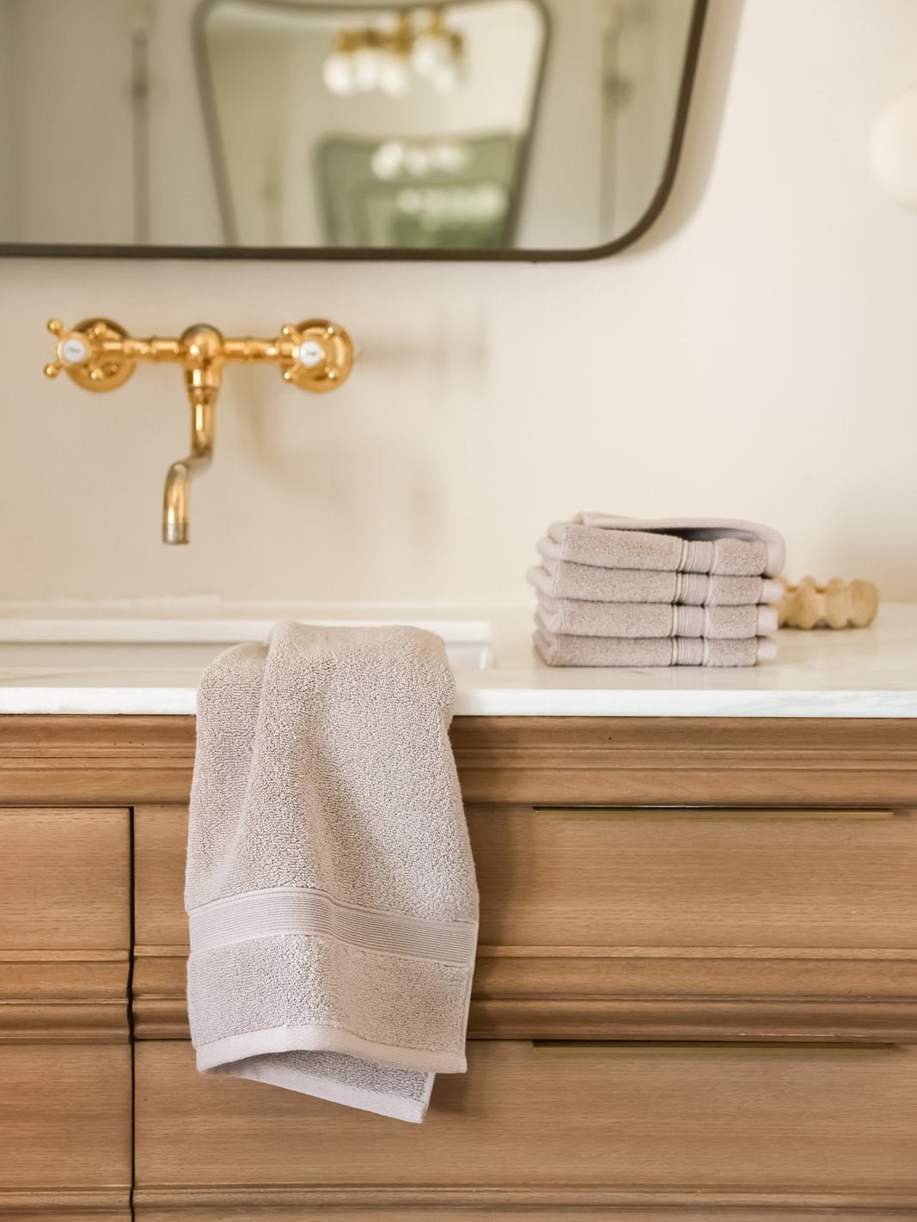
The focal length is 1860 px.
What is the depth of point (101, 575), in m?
1.74
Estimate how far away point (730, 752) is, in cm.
126.6
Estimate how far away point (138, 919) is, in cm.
127.6
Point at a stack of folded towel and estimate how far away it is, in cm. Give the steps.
Pixel: (657, 591)
Edges: (540, 594), (779, 589)
Span in pixels = √((779 - 540)² + (594 - 589)²) = 239 px
Physical span ≈ 17.5 cm
Depth = focal length × physical span / span in pixels = 1860 × 17.5 / 239 = 136.2 cm
